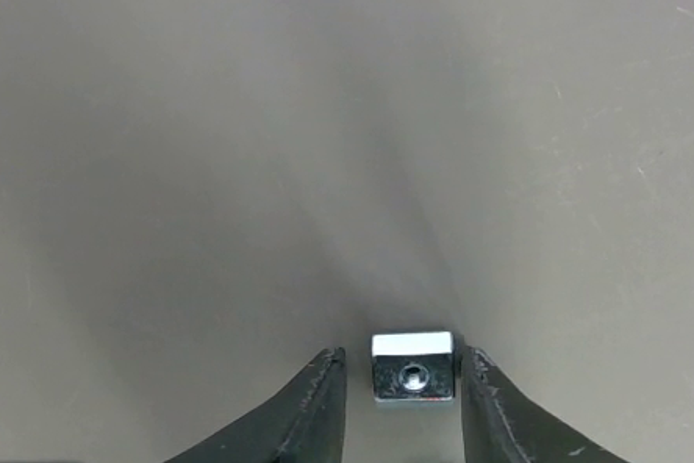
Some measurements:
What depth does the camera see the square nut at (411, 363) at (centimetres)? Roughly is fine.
14 cm

